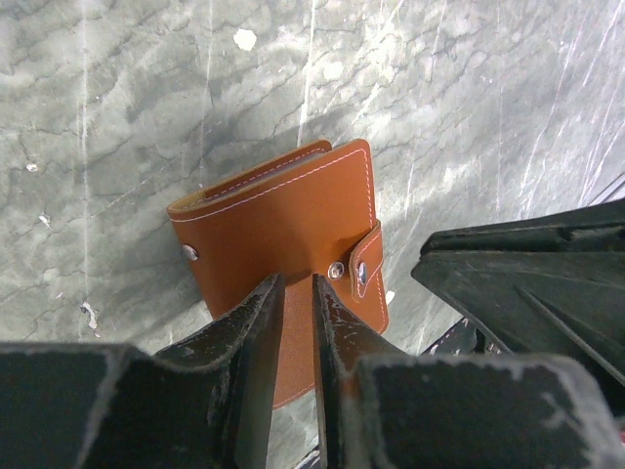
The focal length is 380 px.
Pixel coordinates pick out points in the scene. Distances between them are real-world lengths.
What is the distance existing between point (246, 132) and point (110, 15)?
0.052m

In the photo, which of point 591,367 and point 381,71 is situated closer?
point 591,367

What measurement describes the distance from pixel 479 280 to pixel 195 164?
10.7cm

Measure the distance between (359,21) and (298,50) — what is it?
0.032 metres

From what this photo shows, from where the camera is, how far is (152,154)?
122 mm

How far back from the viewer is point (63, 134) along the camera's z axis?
0.105 metres

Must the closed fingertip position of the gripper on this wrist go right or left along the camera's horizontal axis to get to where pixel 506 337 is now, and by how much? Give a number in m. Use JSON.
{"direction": "right", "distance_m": 0.072}

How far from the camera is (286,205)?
13.8 centimetres

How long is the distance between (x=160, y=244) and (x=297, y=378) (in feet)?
0.280

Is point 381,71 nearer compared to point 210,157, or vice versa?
point 210,157

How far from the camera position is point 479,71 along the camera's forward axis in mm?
212

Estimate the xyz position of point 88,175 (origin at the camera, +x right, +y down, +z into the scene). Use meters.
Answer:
(-0.066, -0.018, 0.112)

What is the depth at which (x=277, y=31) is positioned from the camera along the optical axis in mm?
134

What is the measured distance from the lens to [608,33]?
0.983ft

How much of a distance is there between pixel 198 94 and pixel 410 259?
15.5 centimetres

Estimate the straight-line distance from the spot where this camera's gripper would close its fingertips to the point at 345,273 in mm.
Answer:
22

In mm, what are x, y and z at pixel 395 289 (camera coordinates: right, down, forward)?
(50, 32, 230)

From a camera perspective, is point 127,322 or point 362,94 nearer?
point 127,322

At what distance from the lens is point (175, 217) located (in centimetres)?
12.4

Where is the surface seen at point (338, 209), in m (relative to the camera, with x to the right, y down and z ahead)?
(0.011, -0.011, 0.153)

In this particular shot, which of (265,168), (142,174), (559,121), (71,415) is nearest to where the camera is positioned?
(71,415)

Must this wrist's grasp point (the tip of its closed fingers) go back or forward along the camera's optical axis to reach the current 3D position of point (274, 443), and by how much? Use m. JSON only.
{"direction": "forward", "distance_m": 0.059}

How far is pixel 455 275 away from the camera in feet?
0.452

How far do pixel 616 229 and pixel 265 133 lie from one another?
0.407 feet

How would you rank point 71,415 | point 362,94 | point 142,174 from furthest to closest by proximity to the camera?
1. point 362,94
2. point 142,174
3. point 71,415

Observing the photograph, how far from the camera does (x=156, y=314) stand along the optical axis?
140mm

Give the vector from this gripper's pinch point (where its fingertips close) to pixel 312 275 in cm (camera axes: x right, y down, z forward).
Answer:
(-0.1, -0.3, 0.8)
